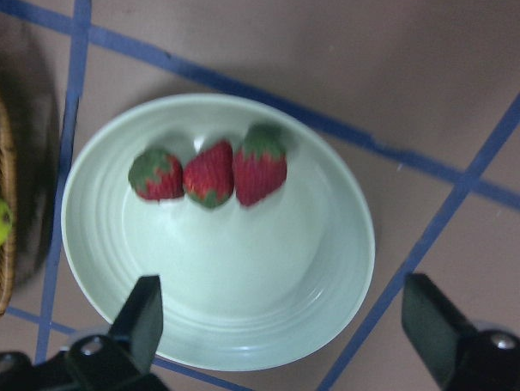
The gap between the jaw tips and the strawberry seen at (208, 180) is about eight centimetres.
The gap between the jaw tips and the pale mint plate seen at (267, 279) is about twelve centimetres.
